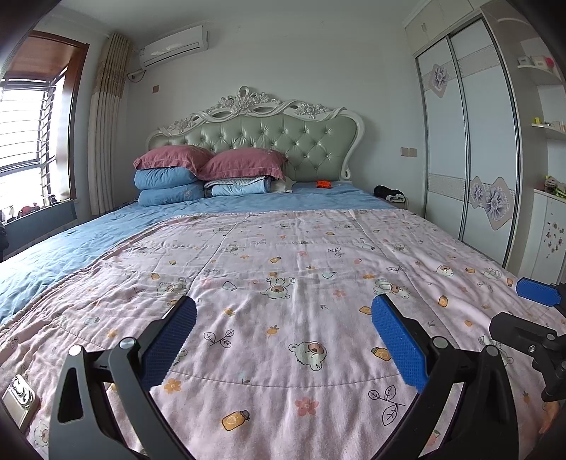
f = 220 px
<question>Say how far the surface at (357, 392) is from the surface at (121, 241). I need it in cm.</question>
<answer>It comes to 71.0 cm.</answer>
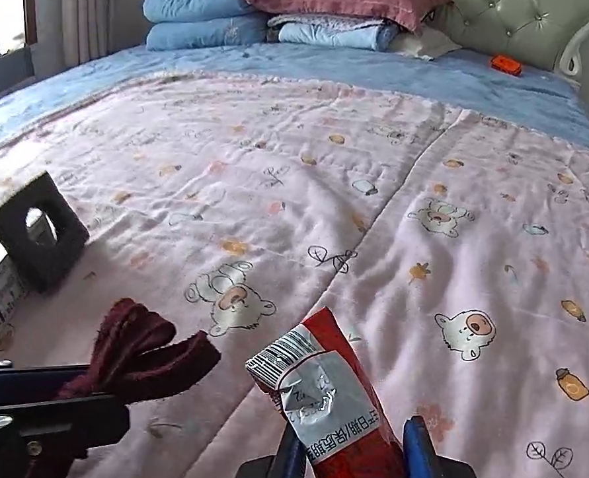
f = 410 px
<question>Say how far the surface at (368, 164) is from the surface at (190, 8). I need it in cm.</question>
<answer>It comes to 147.6 cm.</answer>
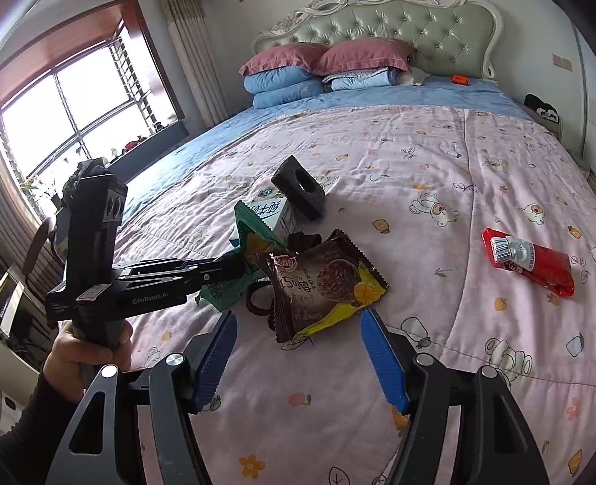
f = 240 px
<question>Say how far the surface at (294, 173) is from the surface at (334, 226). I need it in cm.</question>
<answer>It comes to 7.7 cm.</answer>
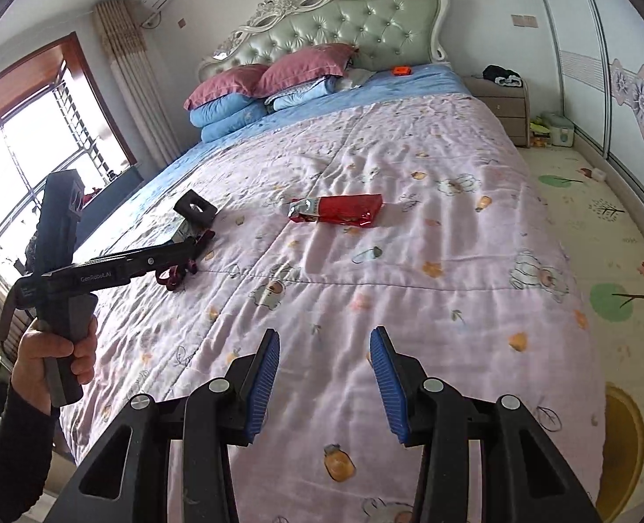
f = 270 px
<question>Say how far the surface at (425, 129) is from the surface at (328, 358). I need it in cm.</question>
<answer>It comes to 45.2 cm.</answer>
